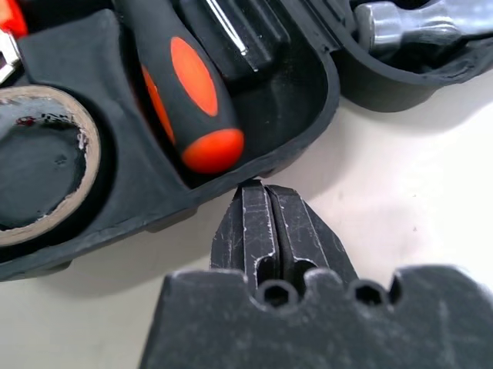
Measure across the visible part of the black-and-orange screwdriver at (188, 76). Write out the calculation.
Actual size ≈ 2.5 cm
Edge pixels: (150, 94), (213, 65)
Size in the image = √((213 - 150)² + (94 - 65)²) = 69 px
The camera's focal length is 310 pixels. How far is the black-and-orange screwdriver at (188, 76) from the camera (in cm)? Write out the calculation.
Distance from the camera = focal length × actual size / size in the image = 310 × 2.5 / 69 = 11.2 cm
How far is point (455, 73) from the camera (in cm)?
11.5
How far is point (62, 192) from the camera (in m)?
0.101
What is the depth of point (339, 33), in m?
0.118
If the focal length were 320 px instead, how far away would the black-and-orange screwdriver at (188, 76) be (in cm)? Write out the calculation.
Distance from the camera = focal length × actual size / size in the image = 320 × 2.5 / 69 = 11.6 cm
